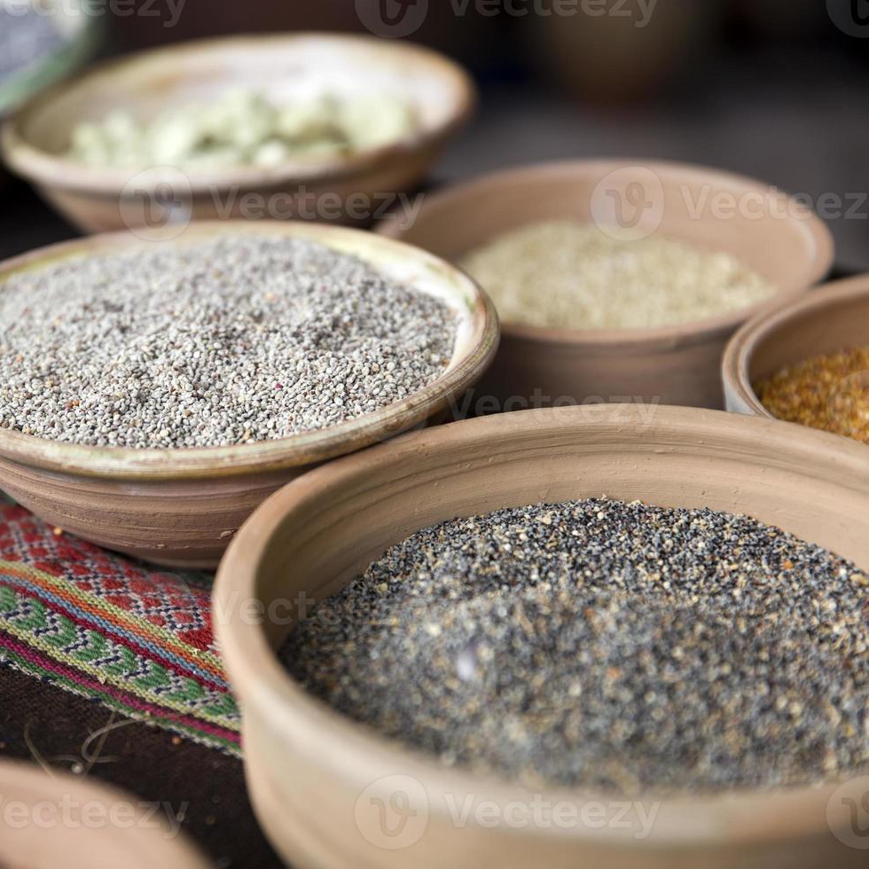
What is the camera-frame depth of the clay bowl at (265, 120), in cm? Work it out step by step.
Edge pixels: (0, 138), (468, 117)
Actual size parallel to the image plane ≈ 19.7 cm
Size in the image = √((468 - 0)² + (138 - 117)²) = 468 px
Focal length ≈ 2520 px
Depth = focal length · actual size / size in the image = 2520 · 19.7 / 468 = 106.1 cm
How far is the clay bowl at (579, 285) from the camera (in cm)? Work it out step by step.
Edge pixels: (379, 232), (826, 226)
Actual size parallel to the image plane ≈ 16.9 cm
Size in the image = √((826 - 379)² + (232 - 226)²) = 447 px
Depth = focal length · actual size / size in the image = 2520 · 16.9 / 447 = 95.3 cm
